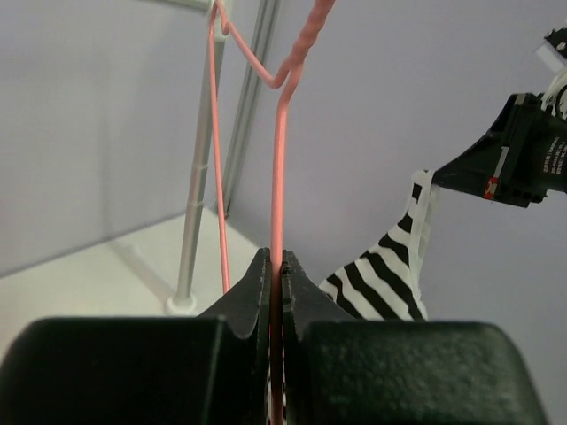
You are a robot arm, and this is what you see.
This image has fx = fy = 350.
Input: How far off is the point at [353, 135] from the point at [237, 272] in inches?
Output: 15.2 inches
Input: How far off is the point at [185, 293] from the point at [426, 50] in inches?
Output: 23.8 inches
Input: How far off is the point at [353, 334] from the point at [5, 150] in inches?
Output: 25.3 inches
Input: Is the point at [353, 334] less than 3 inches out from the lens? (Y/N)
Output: Y
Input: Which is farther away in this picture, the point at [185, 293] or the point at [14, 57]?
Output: the point at [185, 293]
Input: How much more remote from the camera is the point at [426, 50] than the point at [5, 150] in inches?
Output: 3.5 inches
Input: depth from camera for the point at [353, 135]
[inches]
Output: 28.5 inches
